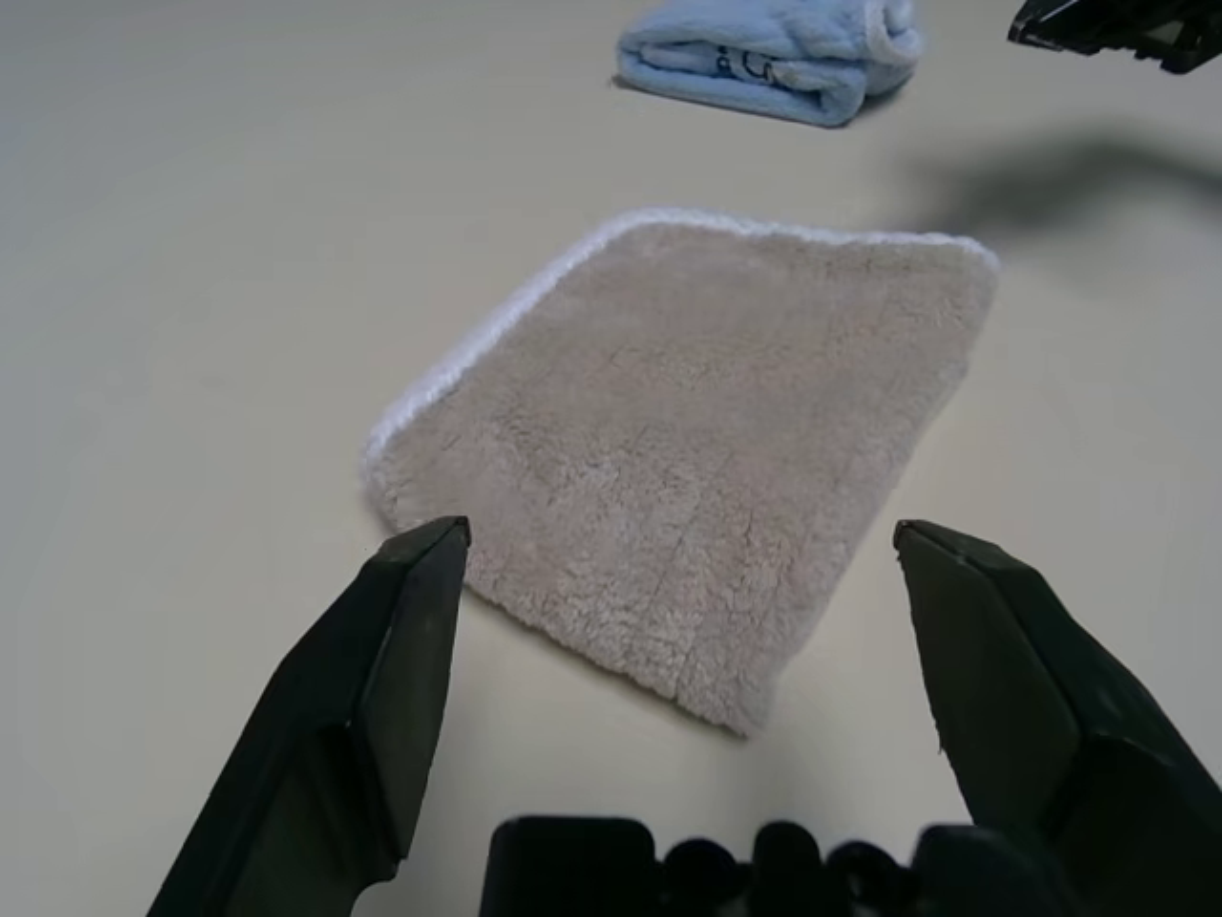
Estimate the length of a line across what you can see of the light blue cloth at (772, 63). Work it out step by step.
Actual size: about 16.5 cm
Opposite edges: (619, 63), (915, 63)
Apparent size = 915 - 619 = 296 px
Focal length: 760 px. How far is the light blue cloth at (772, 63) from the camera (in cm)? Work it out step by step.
Depth = focal length * actual size / apparent size = 760 * 16.5 / 296 = 42.4 cm
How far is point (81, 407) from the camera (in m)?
0.271
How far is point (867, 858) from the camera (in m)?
0.063
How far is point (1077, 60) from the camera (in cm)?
47.2
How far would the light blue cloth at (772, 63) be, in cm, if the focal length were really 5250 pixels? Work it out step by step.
Depth = focal length * actual size / apparent size = 5250 * 16.5 / 296 = 292.7 cm
